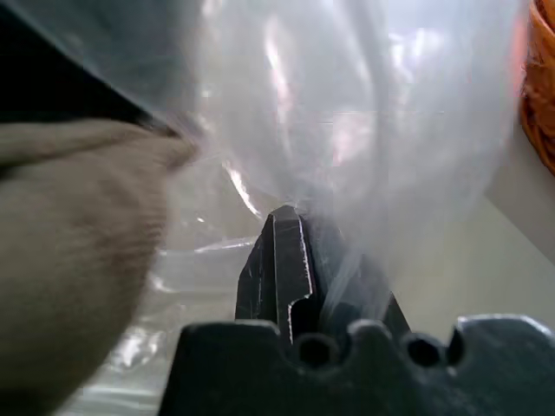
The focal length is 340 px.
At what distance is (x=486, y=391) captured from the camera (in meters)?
0.046

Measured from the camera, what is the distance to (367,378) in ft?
0.180

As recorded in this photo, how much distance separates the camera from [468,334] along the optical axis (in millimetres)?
54

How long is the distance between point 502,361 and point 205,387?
4.3cm

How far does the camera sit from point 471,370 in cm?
4.9

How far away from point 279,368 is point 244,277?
2.3 centimetres

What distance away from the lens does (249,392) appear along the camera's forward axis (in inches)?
1.89

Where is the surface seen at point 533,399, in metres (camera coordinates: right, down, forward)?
(0.034, 0.025, 0.044)

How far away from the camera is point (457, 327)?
0.186 ft

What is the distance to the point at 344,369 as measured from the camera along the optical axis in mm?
57

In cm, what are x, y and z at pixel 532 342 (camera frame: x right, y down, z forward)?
(4.0, 2.1, 5.2)

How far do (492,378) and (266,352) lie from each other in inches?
1.29

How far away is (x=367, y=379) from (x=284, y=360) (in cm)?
1.3

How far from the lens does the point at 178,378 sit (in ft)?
0.160

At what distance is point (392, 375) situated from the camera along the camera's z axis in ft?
0.176

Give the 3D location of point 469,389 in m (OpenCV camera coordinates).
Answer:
(0.027, 0.025, 0.047)
